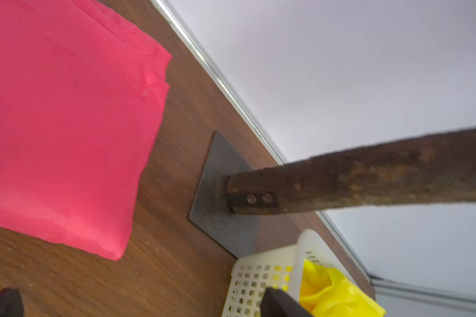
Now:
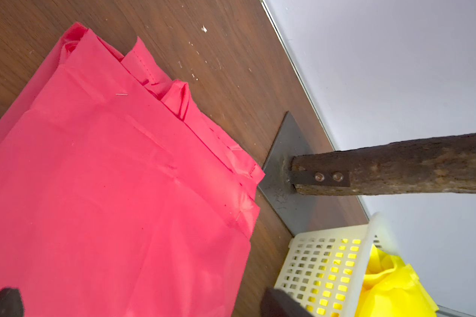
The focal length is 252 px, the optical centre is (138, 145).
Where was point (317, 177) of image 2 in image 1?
[249, 199]
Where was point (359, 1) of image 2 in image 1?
[262, 13]
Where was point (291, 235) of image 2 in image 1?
[234, 259]
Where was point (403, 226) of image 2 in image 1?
[351, 217]
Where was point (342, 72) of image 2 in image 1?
[264, 81]
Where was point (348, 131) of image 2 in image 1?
[282, 136]
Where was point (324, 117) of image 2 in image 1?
[258, 125]
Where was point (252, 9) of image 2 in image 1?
[162, 31]
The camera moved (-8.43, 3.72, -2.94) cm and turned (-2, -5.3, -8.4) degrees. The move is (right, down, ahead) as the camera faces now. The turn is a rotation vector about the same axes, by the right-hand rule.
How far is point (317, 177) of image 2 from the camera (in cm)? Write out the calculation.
Match in image 1: (249, 199)
Lens distortion: small
Corrected for the turn = (249, 199) rotated by (2, 5.3, 8.4) degrees = (268, 210)
Disparity in x = 268 - 317 = -49 px
Pixels from centre = 268 - 138 = 130 px
Depth = (focal length * move right - pixels from centre * move ahead) / disparity = (252 * (-8.43) - 130 * (-2.94)) / (-49) = (-2124.36 - (-382.2)) / (-49) = -1742.16 / (-49) = 35.6 cm
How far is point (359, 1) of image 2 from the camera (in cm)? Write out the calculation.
Match in image 1: (262, 13)
Lens distortion: small, but non-square pixels can throw off triangulation
Depth ≈ 35.8 cm
